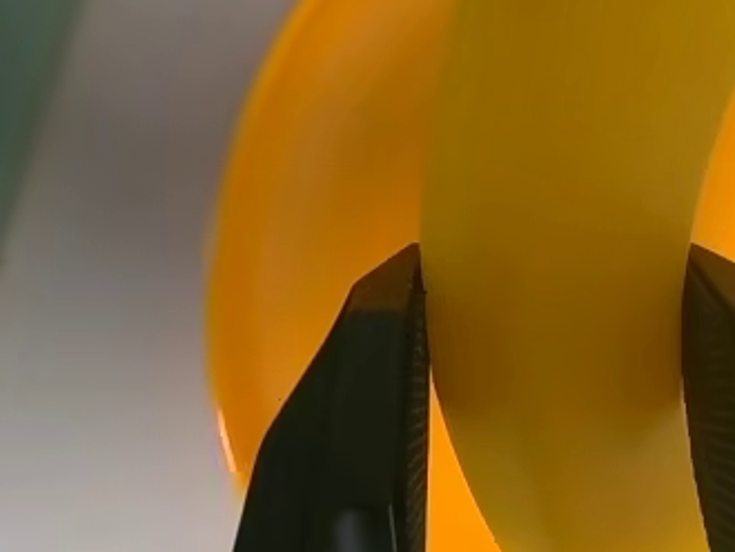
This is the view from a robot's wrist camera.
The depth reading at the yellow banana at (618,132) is 98 millimeters.
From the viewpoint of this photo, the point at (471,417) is 116 millimeters away.
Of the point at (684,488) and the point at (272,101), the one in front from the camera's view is the point at (684,488).
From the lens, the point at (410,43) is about 164 millimeters away.
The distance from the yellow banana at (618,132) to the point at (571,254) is 16 millimeters.
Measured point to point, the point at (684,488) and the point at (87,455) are 108 millimeters apart.
